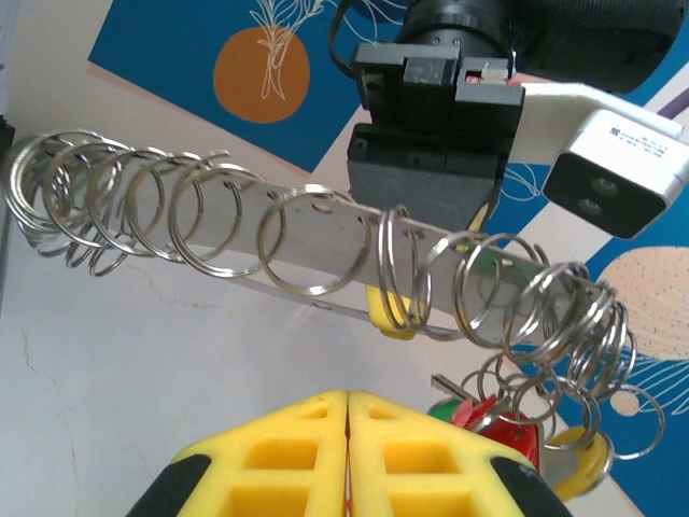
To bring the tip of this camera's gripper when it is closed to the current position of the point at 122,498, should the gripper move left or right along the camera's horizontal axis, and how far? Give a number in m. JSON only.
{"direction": "left", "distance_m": 0.163}

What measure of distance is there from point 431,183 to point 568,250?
0.657 meters

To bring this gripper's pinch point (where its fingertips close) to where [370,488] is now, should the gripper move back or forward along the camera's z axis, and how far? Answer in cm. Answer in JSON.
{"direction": "back", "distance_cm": 3.7}

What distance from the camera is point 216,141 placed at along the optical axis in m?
0.722

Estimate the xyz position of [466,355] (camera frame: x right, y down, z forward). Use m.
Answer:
(0.236, 0.185, 0.802)

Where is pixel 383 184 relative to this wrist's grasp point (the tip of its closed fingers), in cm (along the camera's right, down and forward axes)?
(1.5, -6.3, 7.7)

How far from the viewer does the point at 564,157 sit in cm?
16.0

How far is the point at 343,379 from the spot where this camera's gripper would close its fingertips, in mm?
531

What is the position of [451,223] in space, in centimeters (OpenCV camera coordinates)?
(4.1, -1.3, 16.0)

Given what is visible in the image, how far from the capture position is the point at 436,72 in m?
0.153

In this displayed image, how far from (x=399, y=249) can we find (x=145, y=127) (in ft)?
2.179

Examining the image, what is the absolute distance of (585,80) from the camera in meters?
0.218

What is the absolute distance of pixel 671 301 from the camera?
0.607 meters

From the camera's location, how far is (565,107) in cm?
16.1

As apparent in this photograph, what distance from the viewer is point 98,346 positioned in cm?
39.4

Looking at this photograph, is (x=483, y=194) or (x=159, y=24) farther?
(x=159, y=24)

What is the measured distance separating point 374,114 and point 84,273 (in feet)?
1.324

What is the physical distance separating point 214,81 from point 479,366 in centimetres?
66.8

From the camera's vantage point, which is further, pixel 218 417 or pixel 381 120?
pixel 218 417

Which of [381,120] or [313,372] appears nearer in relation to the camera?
[381,120]

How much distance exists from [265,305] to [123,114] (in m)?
0.356

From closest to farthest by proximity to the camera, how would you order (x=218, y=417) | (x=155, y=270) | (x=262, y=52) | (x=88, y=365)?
(x=88, y=365)
(x=218, y=417)
(x=155, y=270)
(x=262, y=52)

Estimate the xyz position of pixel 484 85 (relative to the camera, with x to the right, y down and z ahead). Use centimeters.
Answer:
(5.1, -6.2, 15.1)

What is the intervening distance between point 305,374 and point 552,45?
46.2cm

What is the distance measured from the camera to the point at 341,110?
0.785 metres

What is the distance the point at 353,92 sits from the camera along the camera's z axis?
769 millimetres

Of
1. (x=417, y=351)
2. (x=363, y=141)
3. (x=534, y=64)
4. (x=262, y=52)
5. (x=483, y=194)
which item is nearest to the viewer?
(x=483, y=194)
